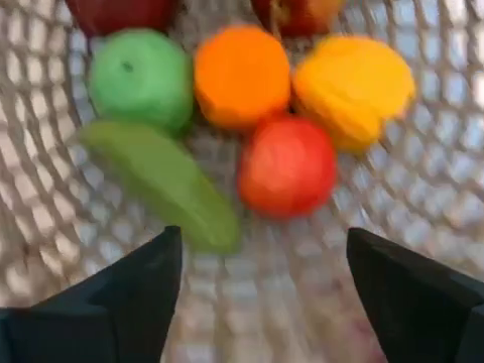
[INFO] TCP vertical move in camera frame for the yellow pepper: up
[INFO] lateral and vertical TCP move to the green apple at 141,79 (centimeters; use signs: + is right and down): (-8, -4)
[INFO] the red apple at 286,166 from gripper fingertips (centimeters): 10
[INFO] the yellow pepper range from camera (centimeters): 22
[INFO] required lateral move for the yellow pepper: right
